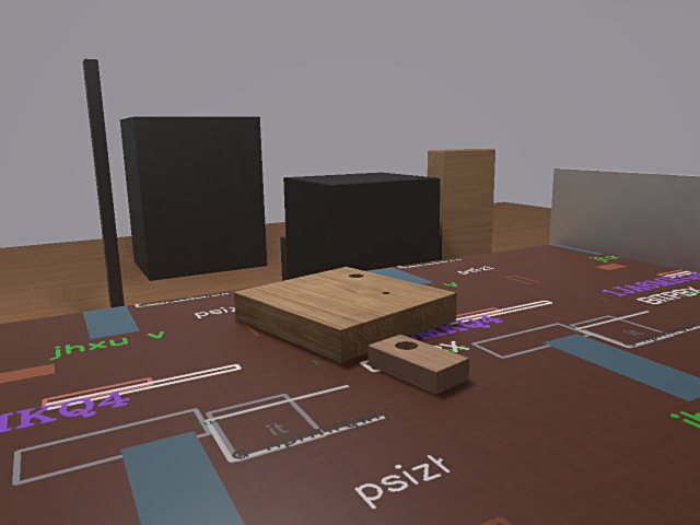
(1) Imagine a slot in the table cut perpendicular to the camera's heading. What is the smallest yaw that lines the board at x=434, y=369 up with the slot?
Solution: 49°
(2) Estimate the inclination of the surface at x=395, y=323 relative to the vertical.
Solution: 0°
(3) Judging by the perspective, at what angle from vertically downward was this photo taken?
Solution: 77°
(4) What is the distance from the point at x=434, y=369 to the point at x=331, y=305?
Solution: 6.0 inches
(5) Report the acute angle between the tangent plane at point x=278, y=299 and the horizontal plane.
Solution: 0°
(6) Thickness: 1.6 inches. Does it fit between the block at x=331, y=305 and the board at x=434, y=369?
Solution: nope
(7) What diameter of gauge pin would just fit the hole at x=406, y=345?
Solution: 0.8 inches
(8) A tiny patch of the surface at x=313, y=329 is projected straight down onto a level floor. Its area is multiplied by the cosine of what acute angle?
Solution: 90°
